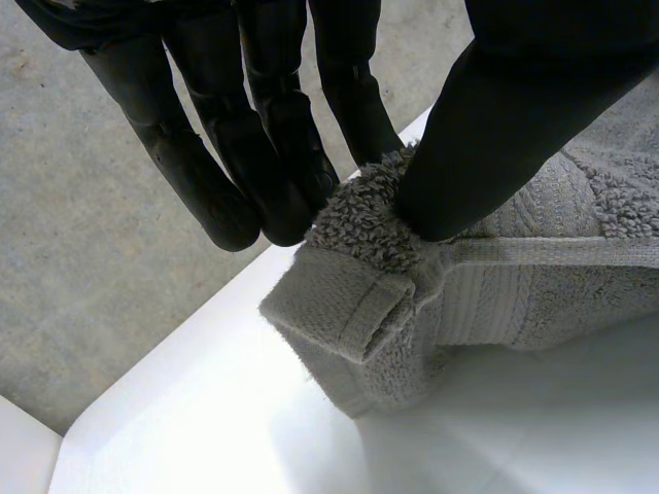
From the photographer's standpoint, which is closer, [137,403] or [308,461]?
[308,461]

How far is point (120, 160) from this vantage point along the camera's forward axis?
0.58m

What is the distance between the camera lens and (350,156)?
0.75m

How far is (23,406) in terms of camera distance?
0.57 meters

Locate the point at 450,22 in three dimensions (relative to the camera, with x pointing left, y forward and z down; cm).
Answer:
(-24.0, 80.2, -45.7)

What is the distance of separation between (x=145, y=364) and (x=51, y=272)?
18.6 cm

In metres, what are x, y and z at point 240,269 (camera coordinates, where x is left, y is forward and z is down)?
(0.152, 0.682, 0.032)

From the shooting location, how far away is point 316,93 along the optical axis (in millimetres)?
690

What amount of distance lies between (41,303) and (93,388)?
0.15m

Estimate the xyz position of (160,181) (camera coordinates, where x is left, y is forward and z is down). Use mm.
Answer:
(256, 605, -104)

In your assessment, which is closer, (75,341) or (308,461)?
(308,461)

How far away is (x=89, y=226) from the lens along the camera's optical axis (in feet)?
1.88

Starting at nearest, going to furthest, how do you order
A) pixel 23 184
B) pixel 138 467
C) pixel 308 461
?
pixel 308 461 < pixel 138 467 < pixel 23 184

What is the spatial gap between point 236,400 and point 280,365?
54mm

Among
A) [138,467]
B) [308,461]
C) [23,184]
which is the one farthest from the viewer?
[23,184]

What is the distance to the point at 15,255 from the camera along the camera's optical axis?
540 millimetres

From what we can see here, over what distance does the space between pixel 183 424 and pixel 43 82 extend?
46.9cm

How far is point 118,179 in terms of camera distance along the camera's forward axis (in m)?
0.58

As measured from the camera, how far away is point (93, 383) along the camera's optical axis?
1.997 feet

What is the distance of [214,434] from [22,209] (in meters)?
0.42

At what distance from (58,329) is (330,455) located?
503 millimetres

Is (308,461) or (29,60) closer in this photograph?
(308,461)

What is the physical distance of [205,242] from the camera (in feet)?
2.13
